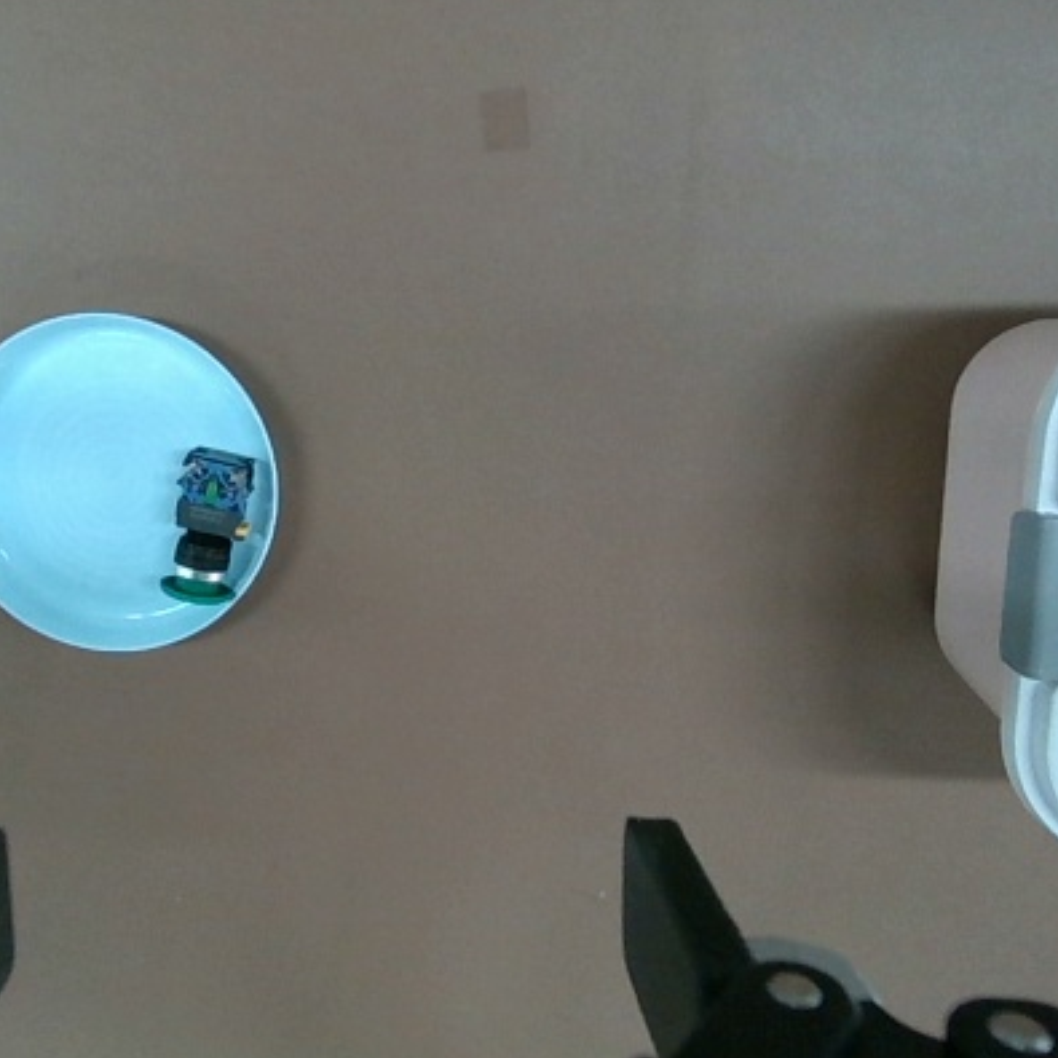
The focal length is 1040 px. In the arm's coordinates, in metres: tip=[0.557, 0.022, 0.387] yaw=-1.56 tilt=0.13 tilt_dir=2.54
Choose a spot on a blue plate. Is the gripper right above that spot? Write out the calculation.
Blue plate: at (68, 437)
Where the gripper would land: (425, 420)
Error right in the image ≈ -0.194 m
Error up in the image ≈ -0.008 m
Image right, in the arm's axes = (cos(yaw), sin(yaw)) = (cos(-1.56), sin(-1.56)) = (0.011, -1.000)
Image up, in the arm's axes = (-sin(yaw), cos(yaw)) = (1.000, 0.011)
Move = error right × image right + error up × image up = -0.194 × (0.011, -1.000) + (-0.008) × (1.000, 0.011) = (-0.010, 0.194) m
Target = tip + move = (0.557, 0.022) + (-0.010, 0.194) = (0.547, 0.216) m
Distance to move = √((-0.010)² + 0.194²) = 0.194 m
Lined up (within 0.02 m)? 0.194 ≥ 0.02, so no
